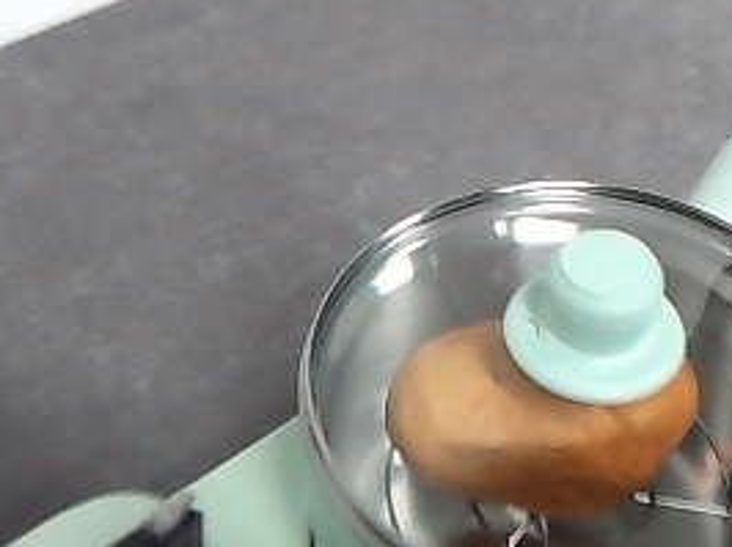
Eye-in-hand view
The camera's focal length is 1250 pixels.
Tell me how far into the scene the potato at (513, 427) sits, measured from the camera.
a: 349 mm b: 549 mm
a
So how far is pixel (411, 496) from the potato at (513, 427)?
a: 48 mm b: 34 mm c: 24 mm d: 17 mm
b
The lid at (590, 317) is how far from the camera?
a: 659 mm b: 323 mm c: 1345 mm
b
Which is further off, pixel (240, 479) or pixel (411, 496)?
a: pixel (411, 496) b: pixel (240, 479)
b
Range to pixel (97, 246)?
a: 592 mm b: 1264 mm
a
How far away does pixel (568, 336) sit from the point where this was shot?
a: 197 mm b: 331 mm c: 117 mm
b
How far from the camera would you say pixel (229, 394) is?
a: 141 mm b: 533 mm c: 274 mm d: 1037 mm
b
